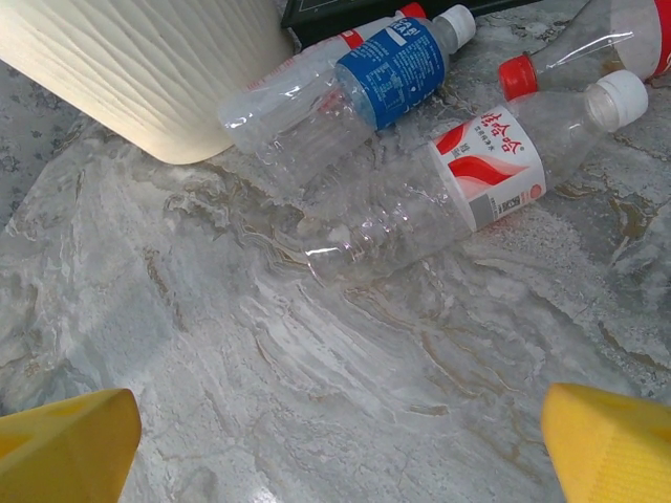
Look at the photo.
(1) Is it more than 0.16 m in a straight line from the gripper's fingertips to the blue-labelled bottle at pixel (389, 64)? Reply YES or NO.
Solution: YES
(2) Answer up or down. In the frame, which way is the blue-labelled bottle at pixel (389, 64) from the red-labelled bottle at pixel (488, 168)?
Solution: up
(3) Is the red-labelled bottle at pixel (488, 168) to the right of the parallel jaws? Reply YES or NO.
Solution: YES
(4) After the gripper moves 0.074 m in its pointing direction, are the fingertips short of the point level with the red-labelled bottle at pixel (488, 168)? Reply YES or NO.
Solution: YES
